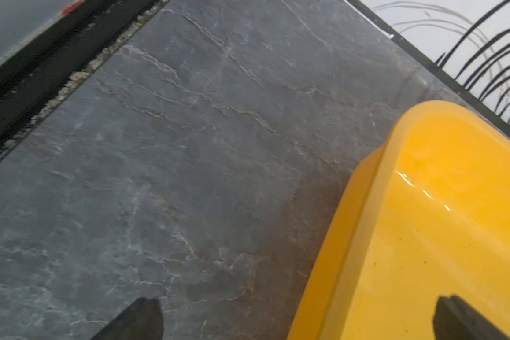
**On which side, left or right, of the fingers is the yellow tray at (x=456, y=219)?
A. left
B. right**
B.

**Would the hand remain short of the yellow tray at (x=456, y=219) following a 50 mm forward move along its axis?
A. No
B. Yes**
B.

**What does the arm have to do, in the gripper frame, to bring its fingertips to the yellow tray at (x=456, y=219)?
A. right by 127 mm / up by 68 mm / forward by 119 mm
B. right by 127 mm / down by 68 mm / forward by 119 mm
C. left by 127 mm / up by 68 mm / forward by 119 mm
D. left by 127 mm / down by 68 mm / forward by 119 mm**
B.

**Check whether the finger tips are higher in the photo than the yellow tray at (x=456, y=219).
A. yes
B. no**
B.

